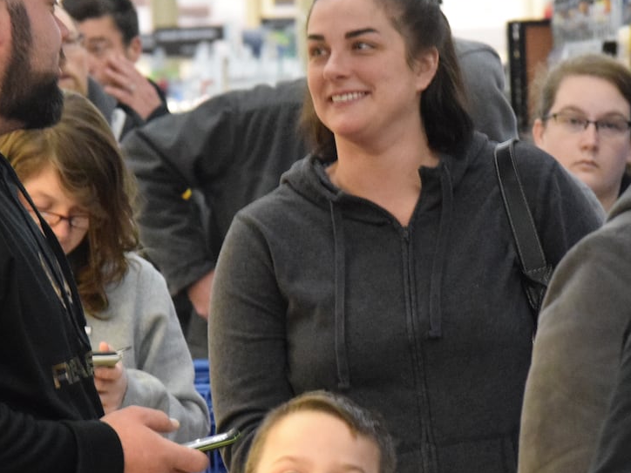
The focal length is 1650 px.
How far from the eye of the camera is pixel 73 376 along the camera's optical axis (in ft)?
7.40

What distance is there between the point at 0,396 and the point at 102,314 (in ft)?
3.79

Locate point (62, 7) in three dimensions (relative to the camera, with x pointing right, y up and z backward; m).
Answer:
(-0.94, 0.85, -6.13)

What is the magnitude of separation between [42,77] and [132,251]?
116cm

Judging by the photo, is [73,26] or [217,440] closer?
[217,440]

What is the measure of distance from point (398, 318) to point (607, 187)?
1.67 metres

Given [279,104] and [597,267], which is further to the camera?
[279,104]

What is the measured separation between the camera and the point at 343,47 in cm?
299

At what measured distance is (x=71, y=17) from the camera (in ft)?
19.6

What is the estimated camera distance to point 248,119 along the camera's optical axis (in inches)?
185

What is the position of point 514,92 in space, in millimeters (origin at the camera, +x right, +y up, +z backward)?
(855, 618, -7090)

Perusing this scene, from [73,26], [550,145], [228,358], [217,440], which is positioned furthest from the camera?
[73,26]

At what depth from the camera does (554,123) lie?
4411mm

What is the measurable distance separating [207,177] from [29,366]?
265cm

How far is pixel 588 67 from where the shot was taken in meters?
4.46

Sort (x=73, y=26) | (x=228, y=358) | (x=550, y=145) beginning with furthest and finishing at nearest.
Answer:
(x=73, y=26) > (x=550, y=145) > (x=228, y=358)

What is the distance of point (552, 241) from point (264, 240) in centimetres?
52

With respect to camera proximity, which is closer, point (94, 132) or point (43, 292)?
point (43, 292)

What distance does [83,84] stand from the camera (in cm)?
523

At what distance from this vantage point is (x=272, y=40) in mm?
14712

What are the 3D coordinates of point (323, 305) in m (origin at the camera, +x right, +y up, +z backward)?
(0.01, -0.12, -2.91)

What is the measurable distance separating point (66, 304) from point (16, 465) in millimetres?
320

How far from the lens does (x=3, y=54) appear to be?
229 centimetres
